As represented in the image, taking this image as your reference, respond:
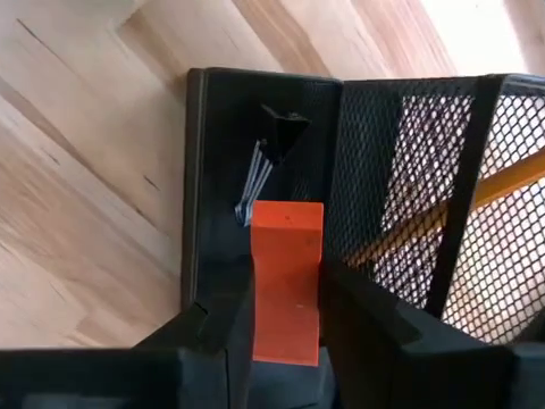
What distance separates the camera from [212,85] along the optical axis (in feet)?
0.499

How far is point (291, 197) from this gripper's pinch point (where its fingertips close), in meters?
0.072

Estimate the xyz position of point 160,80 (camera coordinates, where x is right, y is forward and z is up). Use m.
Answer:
(-0.046, 0.148, 0.051)

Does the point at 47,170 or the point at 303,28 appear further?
the point at 303,28

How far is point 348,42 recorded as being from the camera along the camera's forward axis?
0.172 metres

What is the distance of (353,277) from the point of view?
8.8cm

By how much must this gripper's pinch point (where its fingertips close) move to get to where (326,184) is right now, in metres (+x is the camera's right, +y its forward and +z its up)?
(0.020, 0.071, 0.028)

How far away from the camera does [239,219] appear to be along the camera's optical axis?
0.172 meters

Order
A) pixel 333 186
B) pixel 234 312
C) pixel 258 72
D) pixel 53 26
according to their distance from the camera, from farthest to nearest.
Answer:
pixel 333 186 > pixel 258 72 > pixel 53 26 > pixel 234 312

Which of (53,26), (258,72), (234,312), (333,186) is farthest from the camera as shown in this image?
(333,186)

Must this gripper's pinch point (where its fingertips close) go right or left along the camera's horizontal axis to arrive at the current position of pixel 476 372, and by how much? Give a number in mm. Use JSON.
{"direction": "right", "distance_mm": 17}

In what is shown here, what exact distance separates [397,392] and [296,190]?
0.407 ft

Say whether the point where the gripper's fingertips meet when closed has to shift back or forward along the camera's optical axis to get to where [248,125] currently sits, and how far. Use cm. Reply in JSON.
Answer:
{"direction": "forward", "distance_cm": 5.3}

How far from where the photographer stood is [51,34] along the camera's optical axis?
0.130 m

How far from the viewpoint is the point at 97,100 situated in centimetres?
14.1

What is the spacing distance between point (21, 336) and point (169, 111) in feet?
0.389

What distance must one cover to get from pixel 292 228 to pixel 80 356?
0.229 feet

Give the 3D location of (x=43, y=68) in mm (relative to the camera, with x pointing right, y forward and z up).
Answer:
(-85, 132, 50)

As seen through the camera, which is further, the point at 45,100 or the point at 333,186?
the point at 333,186

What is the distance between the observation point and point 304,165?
17.5cm

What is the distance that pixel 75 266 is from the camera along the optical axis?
156 mm

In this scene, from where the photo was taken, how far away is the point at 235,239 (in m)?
0.176

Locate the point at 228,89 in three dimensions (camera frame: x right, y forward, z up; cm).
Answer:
(-1.9, 15.5, 4.9)

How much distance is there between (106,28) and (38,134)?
0.048 m

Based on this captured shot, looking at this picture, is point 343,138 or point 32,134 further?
point 343,138

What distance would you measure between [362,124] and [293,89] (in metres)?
0.034

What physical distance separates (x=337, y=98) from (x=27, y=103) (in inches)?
5.01
